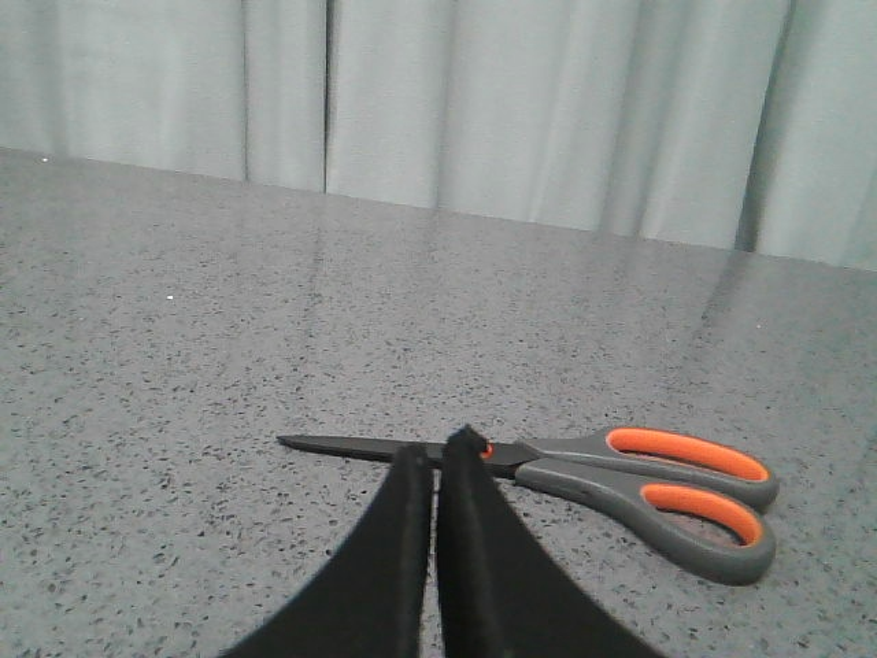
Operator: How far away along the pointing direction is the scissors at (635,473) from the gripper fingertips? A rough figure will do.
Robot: ~14 cm
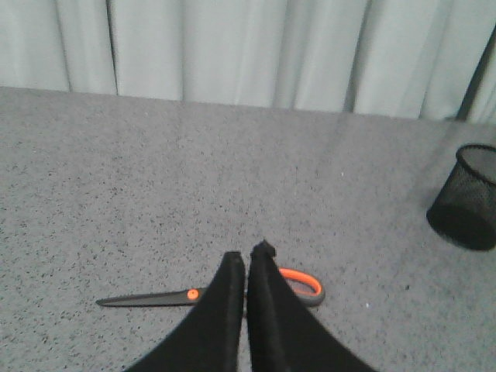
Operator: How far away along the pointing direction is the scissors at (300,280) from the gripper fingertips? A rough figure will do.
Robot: ~21 cm
